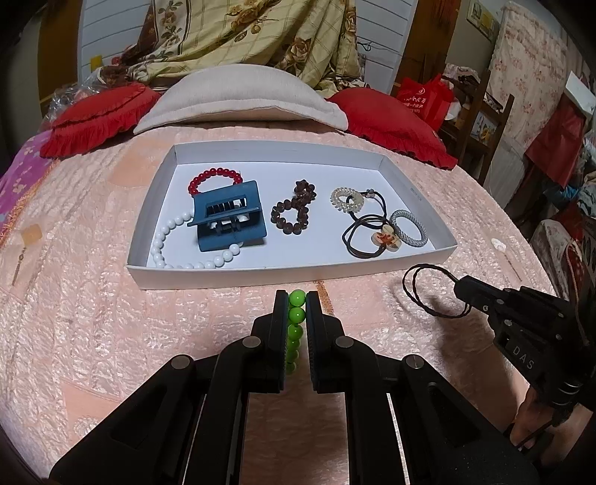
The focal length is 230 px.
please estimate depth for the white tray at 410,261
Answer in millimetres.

212 mm

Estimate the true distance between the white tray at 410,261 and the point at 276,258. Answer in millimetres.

134 mm

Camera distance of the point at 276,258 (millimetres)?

207 mm

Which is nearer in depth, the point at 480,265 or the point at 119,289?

the point at 119,289

